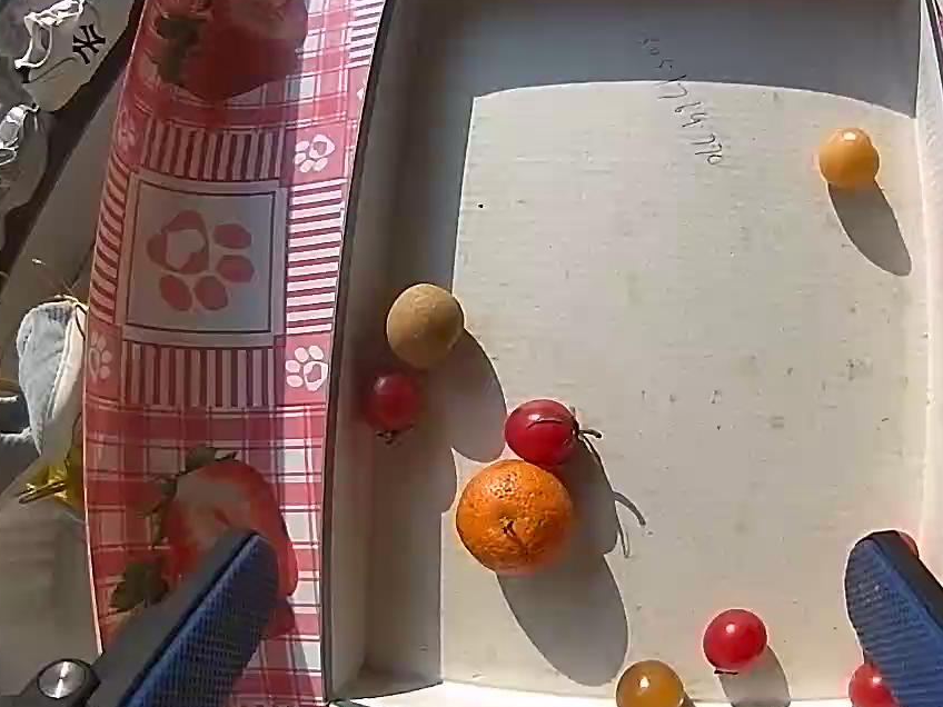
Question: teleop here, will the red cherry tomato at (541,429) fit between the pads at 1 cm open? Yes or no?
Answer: no

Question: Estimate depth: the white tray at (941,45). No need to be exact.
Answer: The white tray at (941,45) sits about 21 cm away.

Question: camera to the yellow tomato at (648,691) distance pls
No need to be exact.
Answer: Around 21 cm.

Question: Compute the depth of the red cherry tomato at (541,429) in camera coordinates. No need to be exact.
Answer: I'd say 22 cm.

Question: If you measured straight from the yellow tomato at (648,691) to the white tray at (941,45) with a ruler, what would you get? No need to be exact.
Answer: approx 25 cm

